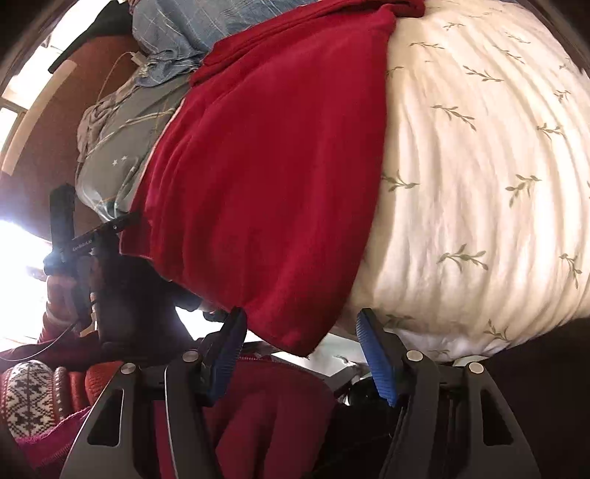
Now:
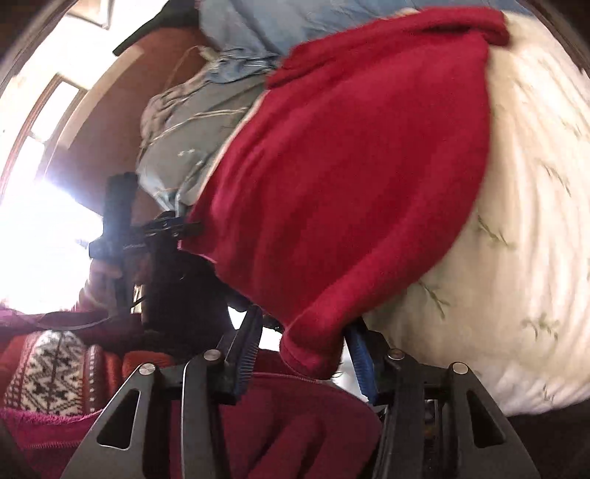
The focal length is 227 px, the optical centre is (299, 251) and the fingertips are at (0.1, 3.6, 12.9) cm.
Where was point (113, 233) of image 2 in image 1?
[61, 243]
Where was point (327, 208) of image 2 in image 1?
[245, 192]
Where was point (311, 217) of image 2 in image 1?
[232, 202]
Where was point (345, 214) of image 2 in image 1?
[261, 195]
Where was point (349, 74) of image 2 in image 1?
[262, 62]
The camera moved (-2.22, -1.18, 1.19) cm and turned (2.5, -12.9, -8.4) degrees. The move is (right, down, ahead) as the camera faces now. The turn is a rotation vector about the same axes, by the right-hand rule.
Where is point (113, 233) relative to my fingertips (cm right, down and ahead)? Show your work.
Match in image 1: (61, 243)
Lens distortion: too large to triangulate
Depth: about 19.9 cm
Right of the camera: about -21.9 cm
Down from the camera: about -2.1 cm
From the fingertips = (right, down, depth) - fingertips = (-21.9, -2.1, 19.9) - (0.1, 3.6, 12.9) = (-22.0, -5.7, 7.0) cm
Would the fingertips close on that exact spot? no
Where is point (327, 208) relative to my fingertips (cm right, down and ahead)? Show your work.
Match in image 1: (245, 192)
Lens distortion: too large to triangulate
Depth: about 13.3 cm
Right of the camera = (x - centre x) * depth / focal length = (327 - 299) * 13.3 / 227 = 1.6 cm
Down from the camera = (y - centre y) * depth / focal length = (208 - 251) * 13.3 / 227 = -2.5 cm
From the fingertips = (right, down, depth) - fingertips = (1.6, -2.5, 13.3) - (0.1, 3.6, 12.9) = (1.5, -6.1, 0.4) cm
Would the fingertips close on that exact spot? no
